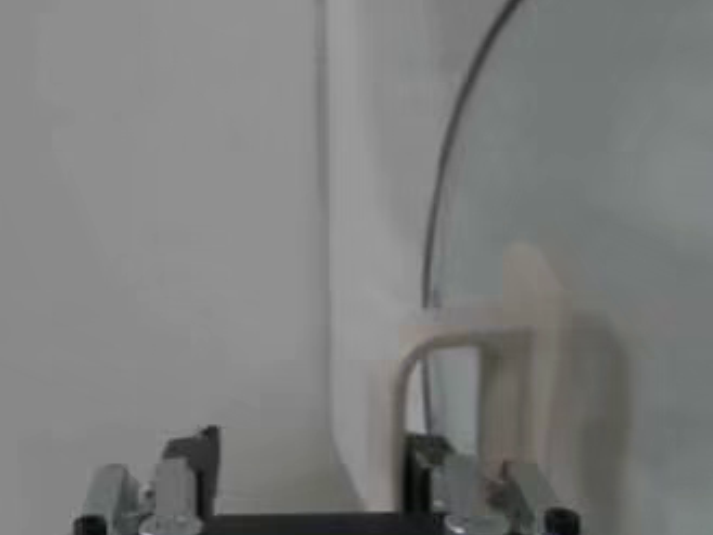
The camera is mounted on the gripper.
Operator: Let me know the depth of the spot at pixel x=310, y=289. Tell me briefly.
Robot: Approximately 596 mm.
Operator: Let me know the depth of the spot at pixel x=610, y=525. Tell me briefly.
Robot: Approximately 215 mm.
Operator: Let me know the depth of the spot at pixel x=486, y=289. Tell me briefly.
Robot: Approximately 288 mm.
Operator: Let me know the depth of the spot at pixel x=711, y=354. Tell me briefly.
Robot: Approximately 174 mm.
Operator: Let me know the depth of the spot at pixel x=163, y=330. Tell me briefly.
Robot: Approximately 572 mm.
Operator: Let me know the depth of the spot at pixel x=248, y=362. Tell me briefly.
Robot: Approximately 598 mm.
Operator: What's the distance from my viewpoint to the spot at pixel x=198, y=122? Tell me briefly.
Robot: Roughly 539 mm.
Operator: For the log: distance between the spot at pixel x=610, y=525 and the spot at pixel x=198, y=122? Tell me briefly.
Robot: Best guess: 421 mm.
